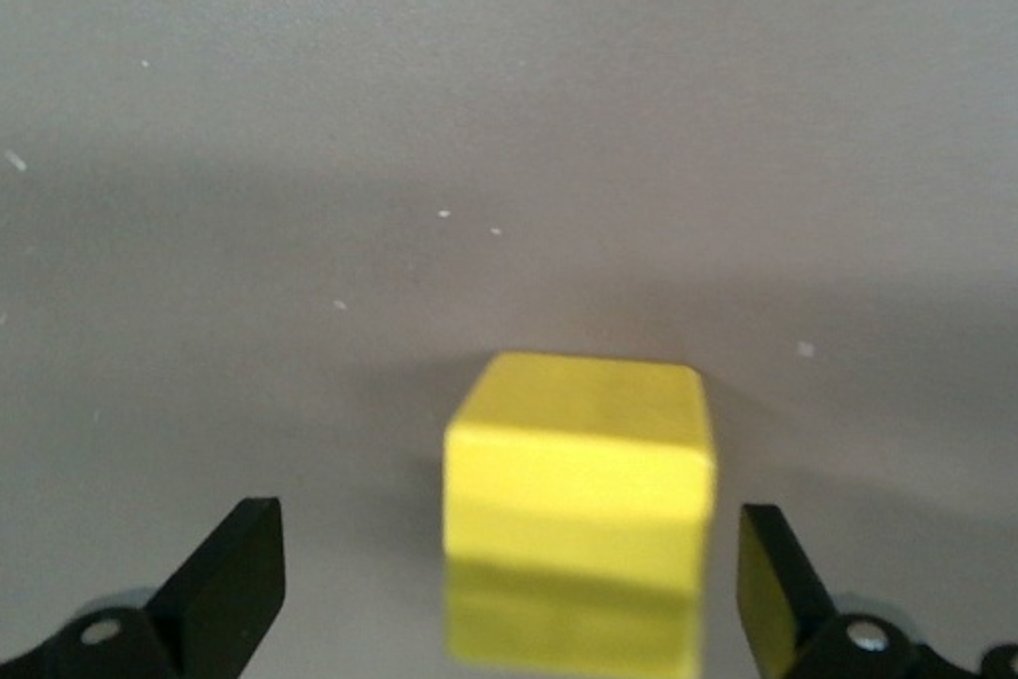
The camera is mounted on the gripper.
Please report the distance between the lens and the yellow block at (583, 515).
That's 0.141 m.
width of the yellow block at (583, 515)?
roughly 0.049 m
